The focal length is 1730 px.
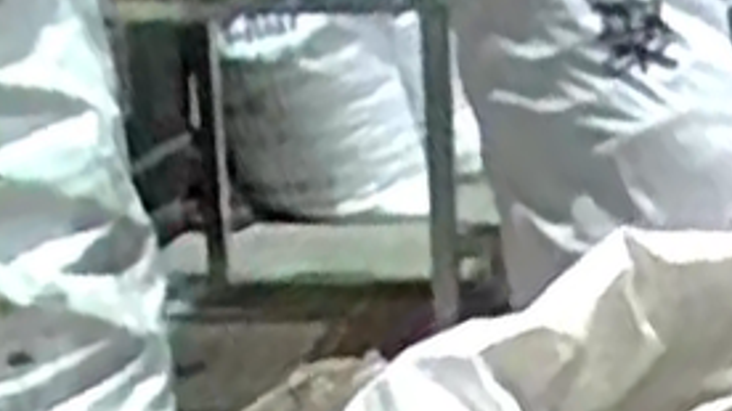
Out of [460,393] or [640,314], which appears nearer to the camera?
[460,393]

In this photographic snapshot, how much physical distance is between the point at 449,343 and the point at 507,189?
841 millimetres

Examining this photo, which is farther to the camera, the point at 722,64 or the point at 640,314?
the point at 722,64

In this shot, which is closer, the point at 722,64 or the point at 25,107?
the point at 722,64

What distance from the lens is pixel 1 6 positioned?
169.6 cm

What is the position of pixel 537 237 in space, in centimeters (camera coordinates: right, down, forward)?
(15.5, 2.9, 156.3)

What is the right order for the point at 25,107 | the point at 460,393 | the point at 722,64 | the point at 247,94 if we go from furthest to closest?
the point at 247,94 → the point at 25,107 → the point at 722,64 → the point at 460,393

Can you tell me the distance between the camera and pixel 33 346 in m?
1.72

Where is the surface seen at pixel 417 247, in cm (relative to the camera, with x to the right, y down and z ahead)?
(8.2, 6.7, 273.3)

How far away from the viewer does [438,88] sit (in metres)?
1.94

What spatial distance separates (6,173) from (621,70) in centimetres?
61.4

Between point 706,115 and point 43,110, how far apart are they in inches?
26.82

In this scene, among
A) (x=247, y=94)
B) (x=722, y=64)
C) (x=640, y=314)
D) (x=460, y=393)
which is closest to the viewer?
(x=460, y=393)

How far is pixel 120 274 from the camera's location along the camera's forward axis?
5.881 feet

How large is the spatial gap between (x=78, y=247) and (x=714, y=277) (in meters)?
1.04

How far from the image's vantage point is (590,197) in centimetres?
154.5

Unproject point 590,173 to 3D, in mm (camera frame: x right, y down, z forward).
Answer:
(202, -29, 1550)

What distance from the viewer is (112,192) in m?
1.81

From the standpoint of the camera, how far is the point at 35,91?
5.828 ft

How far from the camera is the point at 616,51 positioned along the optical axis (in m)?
1.51

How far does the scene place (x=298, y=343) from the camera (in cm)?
258.7

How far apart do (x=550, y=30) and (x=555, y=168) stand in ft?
0.41

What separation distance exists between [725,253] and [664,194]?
2.263 feet
